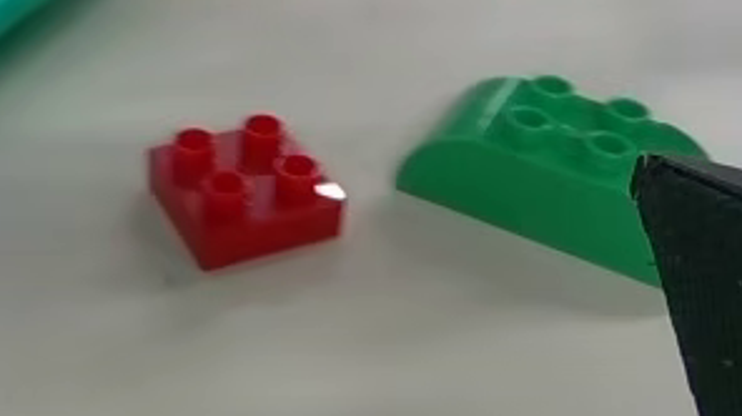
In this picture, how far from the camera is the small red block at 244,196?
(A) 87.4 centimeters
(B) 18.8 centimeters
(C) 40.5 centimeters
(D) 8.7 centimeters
(B) 18.8 centimeters
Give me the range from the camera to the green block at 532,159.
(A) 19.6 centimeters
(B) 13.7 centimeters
(A) 19.6 centimeters
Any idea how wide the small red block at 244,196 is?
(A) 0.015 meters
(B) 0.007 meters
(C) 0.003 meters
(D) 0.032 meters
(D) 0.032 meters
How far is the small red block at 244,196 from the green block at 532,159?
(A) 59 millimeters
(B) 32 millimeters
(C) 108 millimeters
(A) 59 millimeters
